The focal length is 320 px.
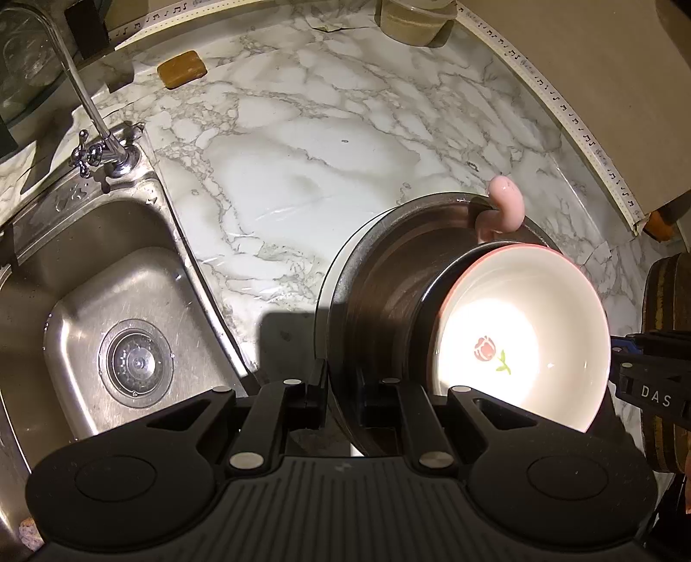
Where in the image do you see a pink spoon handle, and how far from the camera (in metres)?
(505,207), 0.156 metres

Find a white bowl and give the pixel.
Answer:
(518, 341)

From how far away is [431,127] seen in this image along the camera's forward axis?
31.3cm

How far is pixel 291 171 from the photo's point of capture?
268mm

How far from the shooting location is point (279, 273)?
9.57 inches

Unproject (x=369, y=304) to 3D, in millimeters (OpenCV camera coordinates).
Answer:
(14, 8, 160)

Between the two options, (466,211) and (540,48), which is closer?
(466,211)

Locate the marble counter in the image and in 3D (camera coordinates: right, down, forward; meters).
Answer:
(302, 182), at (-0.034, -0.090, 0.267)

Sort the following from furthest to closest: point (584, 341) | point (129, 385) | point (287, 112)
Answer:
point (129, 385), point (287, 112), point (584, 341)

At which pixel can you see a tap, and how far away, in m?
(99,146), 0.220 m

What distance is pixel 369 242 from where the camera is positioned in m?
0.165

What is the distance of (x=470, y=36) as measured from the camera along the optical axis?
1.087 feet

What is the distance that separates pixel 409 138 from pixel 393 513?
0.326m

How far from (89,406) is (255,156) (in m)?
0.371

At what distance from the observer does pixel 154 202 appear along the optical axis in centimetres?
26.3

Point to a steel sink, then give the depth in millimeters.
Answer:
(108, 302), 344 millimeters

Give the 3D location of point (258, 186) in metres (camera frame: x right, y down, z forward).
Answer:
(-0.071, -0.085, 0.259)

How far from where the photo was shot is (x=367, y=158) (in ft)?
0.936

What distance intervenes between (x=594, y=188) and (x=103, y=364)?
0.675 m

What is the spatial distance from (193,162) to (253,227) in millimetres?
90

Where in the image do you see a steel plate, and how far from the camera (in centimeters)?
(380, 276), 16.5 centimeters

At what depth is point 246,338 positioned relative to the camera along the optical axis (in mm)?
227

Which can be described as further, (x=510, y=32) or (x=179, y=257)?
(x=510, y=32)
